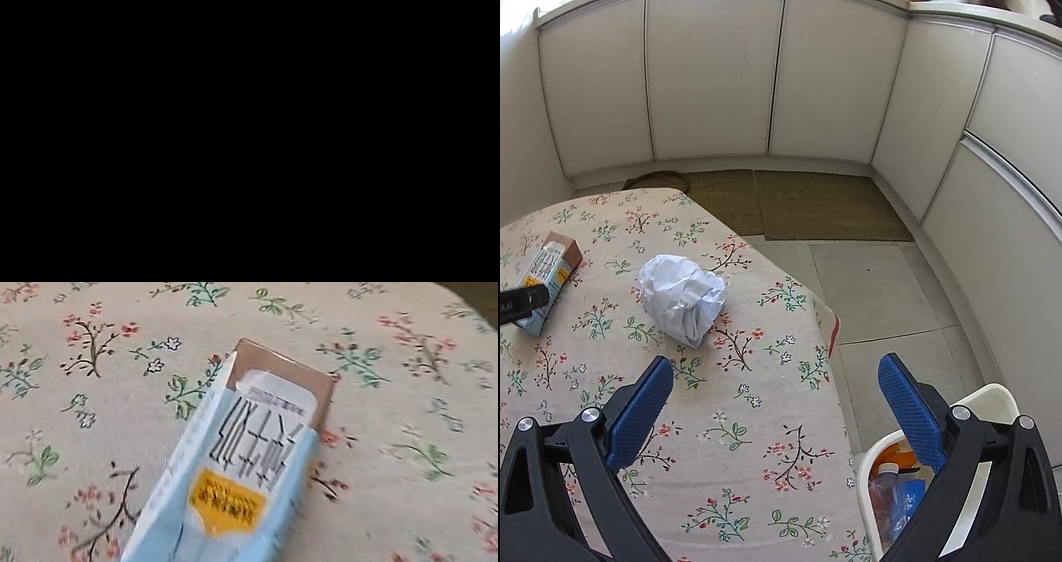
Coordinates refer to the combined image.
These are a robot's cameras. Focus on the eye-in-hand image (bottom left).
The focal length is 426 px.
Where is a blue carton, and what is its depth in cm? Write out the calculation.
Pixel: (228, 496)
Endpoints: (171, 456), (294, 516)
Size in the image = √((294 − 171)² + (516 − 456)²) = 137 px
Real size ≈ 5.3 cm
Distance from the camera = focal length × real size / size in the image = 426 × 5.3 / 137 = 16.5 cm
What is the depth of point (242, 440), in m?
0.17
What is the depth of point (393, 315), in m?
0.26
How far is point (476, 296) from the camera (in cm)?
71.6
